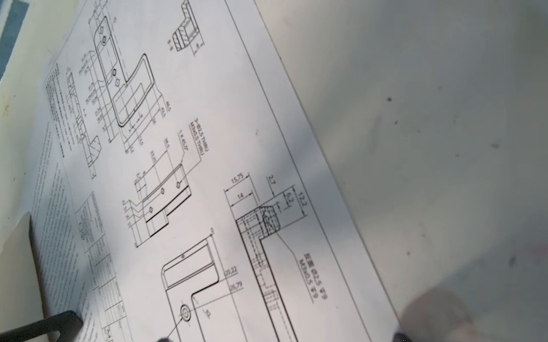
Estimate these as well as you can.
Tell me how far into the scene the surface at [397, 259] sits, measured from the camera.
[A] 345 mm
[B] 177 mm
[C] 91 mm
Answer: C
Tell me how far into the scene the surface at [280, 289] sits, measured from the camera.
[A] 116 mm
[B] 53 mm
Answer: A
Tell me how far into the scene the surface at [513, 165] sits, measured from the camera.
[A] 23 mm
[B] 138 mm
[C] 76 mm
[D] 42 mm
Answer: C
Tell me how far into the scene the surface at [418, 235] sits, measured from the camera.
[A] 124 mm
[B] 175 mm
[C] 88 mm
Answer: C
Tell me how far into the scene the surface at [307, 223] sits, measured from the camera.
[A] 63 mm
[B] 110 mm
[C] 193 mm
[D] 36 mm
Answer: B
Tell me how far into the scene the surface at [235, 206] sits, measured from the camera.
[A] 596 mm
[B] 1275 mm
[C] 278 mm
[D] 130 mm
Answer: D
